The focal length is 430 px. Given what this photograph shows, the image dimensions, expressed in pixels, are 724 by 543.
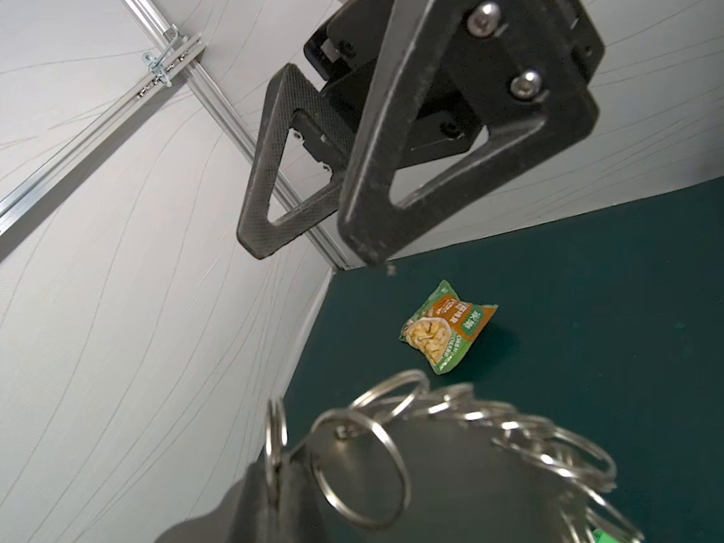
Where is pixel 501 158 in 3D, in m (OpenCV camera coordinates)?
(0.035, -0.028, 0.120)

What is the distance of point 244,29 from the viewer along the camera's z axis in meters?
0.746

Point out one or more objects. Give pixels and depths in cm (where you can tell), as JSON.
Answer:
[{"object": "green-orange snack packet", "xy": [446, 325], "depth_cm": 72.3}, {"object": "plate", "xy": [467, 505]}]

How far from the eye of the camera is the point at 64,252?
0.572m

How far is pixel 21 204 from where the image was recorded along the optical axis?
1.613 feet

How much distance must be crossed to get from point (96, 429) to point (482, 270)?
663 millimetres

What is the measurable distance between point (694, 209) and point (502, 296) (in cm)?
25.7

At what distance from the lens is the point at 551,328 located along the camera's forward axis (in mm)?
656

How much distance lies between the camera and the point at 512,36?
112mm

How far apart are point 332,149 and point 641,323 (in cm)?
55.7

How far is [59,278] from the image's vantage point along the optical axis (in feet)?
1.846

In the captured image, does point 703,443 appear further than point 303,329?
No

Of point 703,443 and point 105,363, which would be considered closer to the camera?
point 703,443

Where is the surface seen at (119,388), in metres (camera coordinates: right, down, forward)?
(-0.373, 0.170, 0.613)

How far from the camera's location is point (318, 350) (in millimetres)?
893

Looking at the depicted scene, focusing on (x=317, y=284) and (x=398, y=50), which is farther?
(x=317, y=284)

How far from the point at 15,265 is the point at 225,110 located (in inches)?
19.97

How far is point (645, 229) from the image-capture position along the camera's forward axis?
0.683 m
